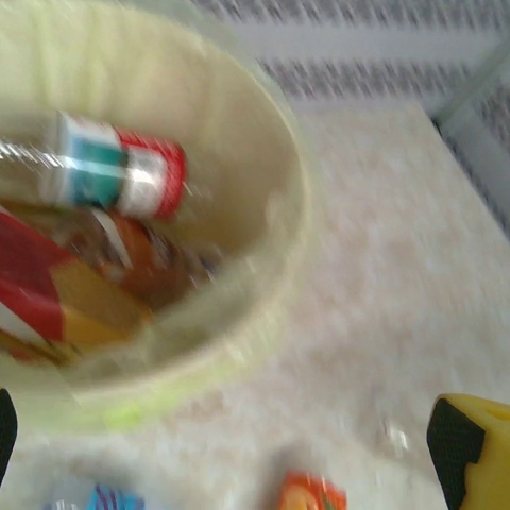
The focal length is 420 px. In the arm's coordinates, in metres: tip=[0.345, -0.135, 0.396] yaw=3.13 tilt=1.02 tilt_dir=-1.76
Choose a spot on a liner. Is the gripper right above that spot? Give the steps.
Liner: at (236, 351)
Where the gripper would land: (117, 483)
Gap right in the image ≈ 0.030 m
Gap up in the image ≈ 0.041 m
Image right, in the arm's axes = (cos(yaw), sin(yaw)) = (cos(3.13), sin(3.13)) = (-1.000, 0.012)
Image up, in the arm's axes = (-sin(yaw), cos(yaw)) = (-0.012, -1.000)
Move = gap right * image right + gap up * image up = 0.030 * (-1.000, 0.012) + 0.041 * (-0.012, -1.000) = (-0.030, -0.041) m
Goal = tip + move = (0.345, -0.135) + (-0.030, -0.041) = (0.315, -0.176) m
Length of the move = sqrt((-0.030)^2 + (-0.041)^2) = 0.051 m
Lined up (within 0.02 m)? 0.051 >= 0.02, so no
